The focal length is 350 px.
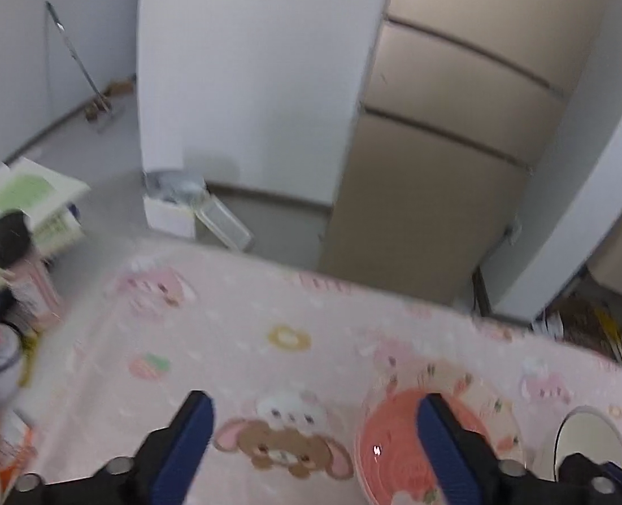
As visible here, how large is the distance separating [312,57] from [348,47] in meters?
0.14

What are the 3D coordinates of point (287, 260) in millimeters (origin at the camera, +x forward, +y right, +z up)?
(1408, -94, -30)

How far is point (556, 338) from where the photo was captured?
1355 mm

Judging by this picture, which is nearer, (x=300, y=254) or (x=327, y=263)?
(x=327, y=263)

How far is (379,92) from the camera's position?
2.551ft

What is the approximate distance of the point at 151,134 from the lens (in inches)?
57.77

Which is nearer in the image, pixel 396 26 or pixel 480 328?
pixel 480 328

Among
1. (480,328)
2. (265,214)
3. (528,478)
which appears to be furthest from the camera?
(265,214)

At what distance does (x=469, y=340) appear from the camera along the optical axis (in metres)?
0.31

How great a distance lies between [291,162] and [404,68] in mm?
850

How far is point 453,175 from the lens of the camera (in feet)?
2.90

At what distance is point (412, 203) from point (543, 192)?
62.3 cm

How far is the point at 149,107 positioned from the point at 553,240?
5.721ft

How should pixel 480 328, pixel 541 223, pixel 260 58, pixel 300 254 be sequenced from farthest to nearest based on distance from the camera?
pixel 300 254
pixel 260 58
pixel 541 223
pixel 480 328

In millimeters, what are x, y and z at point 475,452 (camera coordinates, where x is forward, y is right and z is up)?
(72, 43, -50)

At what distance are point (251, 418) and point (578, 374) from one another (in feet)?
1.22

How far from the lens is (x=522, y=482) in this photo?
0.06 metres

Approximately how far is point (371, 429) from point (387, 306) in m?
0.15

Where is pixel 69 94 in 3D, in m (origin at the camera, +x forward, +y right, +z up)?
(2.034, -1.858, 1.328)

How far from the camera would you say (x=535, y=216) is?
113.7cm

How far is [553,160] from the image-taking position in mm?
1063

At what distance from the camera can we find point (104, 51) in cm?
216.7

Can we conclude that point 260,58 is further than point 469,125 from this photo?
Yes
